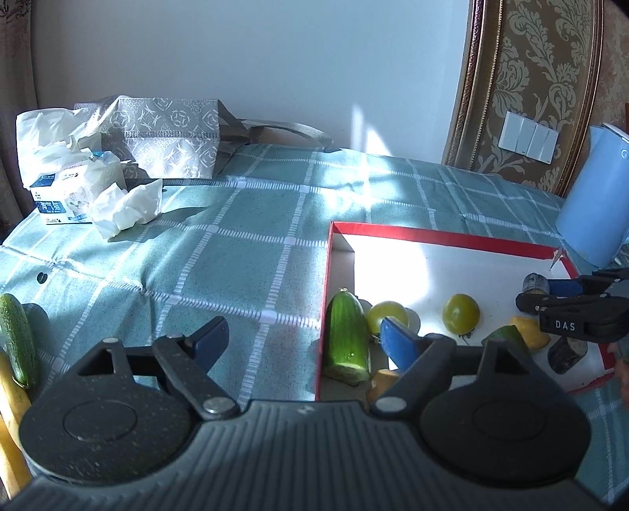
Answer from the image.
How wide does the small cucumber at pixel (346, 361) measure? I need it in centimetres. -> Around 3.1cm.
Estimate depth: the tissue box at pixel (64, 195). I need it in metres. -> Around 0.289m.
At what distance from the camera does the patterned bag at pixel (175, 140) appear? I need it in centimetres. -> Around 38.7cm.
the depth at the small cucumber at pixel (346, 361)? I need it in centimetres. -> Around 17.7cm.
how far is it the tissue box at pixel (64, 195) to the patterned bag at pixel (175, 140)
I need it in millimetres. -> Around 186mm.
